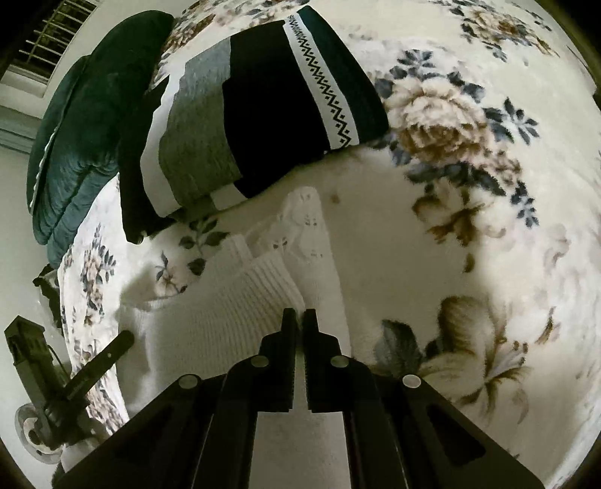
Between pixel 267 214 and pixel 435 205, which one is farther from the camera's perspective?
pixel 267 214

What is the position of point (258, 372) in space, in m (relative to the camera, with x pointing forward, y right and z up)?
(0.070, -0.013, -0.040)

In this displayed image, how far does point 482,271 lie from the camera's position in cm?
12.7

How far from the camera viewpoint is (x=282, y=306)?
0.149m

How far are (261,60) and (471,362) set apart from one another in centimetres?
29.9

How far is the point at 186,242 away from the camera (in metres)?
0.221

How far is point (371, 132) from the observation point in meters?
0.160

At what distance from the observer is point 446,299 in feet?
0.442

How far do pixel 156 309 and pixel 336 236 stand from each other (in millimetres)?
192

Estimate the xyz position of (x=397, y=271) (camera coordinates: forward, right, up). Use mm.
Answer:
(150, 69, -12)

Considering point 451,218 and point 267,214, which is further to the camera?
point 267,214

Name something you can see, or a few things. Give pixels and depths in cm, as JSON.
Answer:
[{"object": "lacy eyelet strip", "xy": [304, 226], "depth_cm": 15.2}]

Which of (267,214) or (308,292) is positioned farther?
(267,214)

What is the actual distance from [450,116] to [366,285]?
0.169 meters

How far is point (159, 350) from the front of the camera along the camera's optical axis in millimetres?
190

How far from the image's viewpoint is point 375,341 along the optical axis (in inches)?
5.74

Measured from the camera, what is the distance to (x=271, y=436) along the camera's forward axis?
142 mm

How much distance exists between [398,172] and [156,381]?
310 mm
